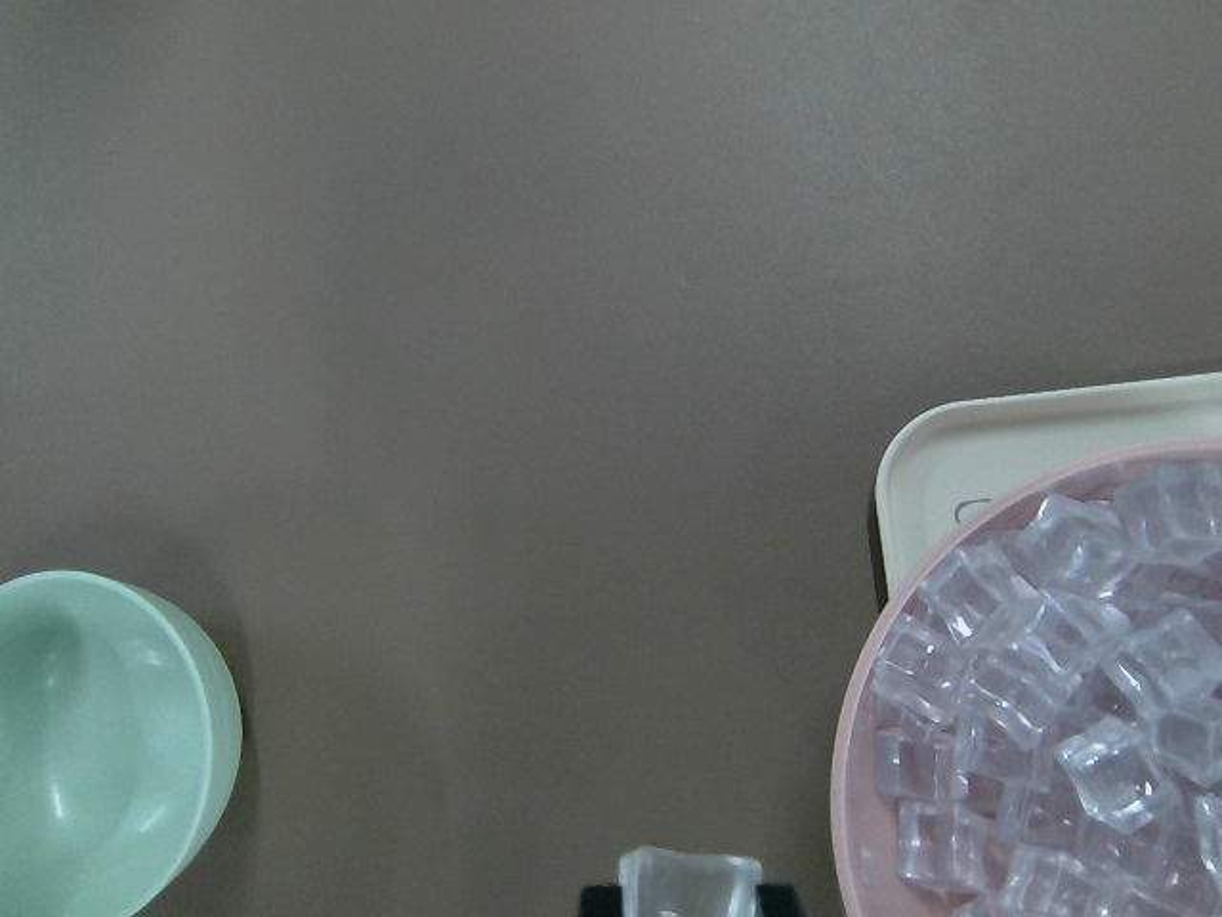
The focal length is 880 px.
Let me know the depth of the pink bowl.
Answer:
0.27 m
